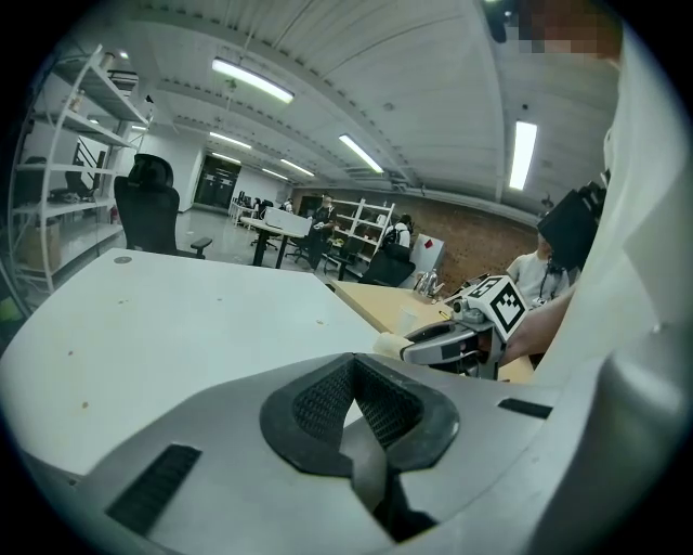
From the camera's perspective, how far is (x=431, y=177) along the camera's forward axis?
123.55 inches

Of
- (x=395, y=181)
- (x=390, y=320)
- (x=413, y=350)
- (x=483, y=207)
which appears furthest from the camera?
(x=395, y=181)

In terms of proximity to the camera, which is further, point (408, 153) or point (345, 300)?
point (408, 153)

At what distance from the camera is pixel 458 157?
2087 millimetres

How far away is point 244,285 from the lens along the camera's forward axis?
43.1cm

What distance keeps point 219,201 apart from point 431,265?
22.907 ft

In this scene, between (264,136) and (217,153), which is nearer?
(264,136)

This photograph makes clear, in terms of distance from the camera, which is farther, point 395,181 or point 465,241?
point 395,181

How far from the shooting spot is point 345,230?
4.566m

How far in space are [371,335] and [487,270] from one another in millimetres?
3531

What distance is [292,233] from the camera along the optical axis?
2.210 m

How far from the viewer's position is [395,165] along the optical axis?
295.0cm

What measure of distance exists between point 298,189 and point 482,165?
5.585 meters

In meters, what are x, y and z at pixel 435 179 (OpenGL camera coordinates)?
(1.913, 2.142, -3.143)

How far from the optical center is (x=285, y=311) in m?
0.398

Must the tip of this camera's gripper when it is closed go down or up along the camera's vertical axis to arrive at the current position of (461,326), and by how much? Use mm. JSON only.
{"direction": "down", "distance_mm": 24}

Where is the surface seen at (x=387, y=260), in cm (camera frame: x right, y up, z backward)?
(40.5, 15.4, -179.5)

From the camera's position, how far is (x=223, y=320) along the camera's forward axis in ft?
0.906

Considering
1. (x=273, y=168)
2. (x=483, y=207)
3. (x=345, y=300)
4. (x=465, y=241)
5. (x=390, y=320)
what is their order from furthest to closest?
(x=273, y=168) > (x=465, y=241) > (x=483, y=207) > (x=345, y=300) > (x=390, y=320)

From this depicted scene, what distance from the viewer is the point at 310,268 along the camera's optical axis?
3.478 metres

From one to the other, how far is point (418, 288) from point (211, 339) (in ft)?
3.703

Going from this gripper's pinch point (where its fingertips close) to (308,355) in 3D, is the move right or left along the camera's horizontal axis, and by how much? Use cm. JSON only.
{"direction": "left", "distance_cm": 9.0}

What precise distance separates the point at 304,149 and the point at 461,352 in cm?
525.2

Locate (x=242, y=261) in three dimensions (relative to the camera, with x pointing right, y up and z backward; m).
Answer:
(-1.855, 0.217, -2.493)

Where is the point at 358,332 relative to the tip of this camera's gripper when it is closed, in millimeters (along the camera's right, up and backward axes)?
(15, -106, -327)

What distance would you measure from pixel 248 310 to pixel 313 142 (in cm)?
462.4

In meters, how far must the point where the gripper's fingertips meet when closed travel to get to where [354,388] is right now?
0.027
